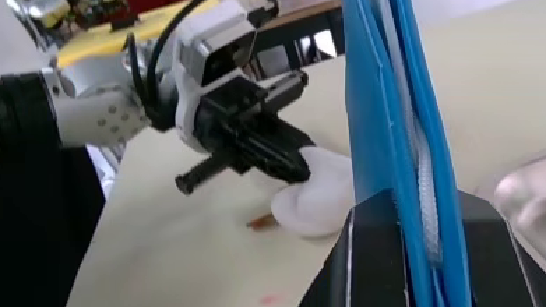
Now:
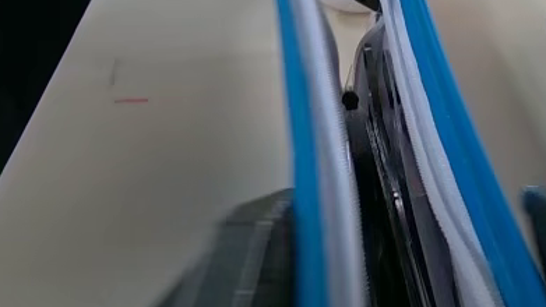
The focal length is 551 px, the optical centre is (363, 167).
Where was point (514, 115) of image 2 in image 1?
hidden
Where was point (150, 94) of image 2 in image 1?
out of view
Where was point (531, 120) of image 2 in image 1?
hidden
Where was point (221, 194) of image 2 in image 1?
out of view
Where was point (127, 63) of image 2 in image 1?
out of view
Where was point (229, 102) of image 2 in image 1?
out of view
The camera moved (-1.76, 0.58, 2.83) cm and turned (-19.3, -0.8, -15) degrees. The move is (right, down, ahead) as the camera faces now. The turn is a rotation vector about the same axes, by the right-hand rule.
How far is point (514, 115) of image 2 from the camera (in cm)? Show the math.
Match in image 1: hidden, so can't triangulate
Estimated depth ≈ 23.1 cm
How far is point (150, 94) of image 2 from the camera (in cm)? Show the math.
Match in image 1: out of view, so can't triangulate
Estimated depth ≈ 26.2 cm
